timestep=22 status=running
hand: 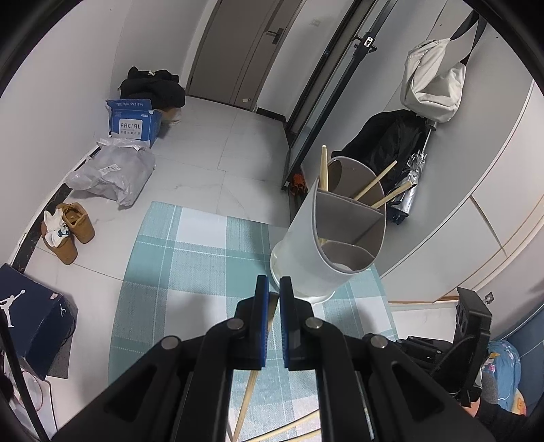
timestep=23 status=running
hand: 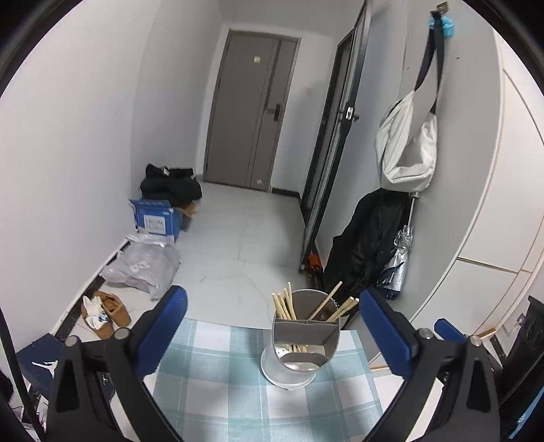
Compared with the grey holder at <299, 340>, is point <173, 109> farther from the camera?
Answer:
Yes.
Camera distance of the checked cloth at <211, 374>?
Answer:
Approx. 30.8 cm.
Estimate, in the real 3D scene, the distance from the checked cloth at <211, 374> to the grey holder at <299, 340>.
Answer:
Approx. 17.7 cm.
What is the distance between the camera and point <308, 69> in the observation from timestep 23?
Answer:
Approx. 177.5 cm.
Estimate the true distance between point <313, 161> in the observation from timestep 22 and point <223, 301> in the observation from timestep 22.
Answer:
Approx. 109.6 cm.
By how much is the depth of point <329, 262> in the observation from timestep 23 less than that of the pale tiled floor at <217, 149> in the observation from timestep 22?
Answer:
46.1 cm.
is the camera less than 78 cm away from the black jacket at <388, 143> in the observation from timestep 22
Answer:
Yes.
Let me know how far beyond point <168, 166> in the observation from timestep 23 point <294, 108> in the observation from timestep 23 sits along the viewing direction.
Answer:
Approx. 51.5 cm.
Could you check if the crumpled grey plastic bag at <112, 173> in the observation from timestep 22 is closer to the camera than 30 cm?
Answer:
No.
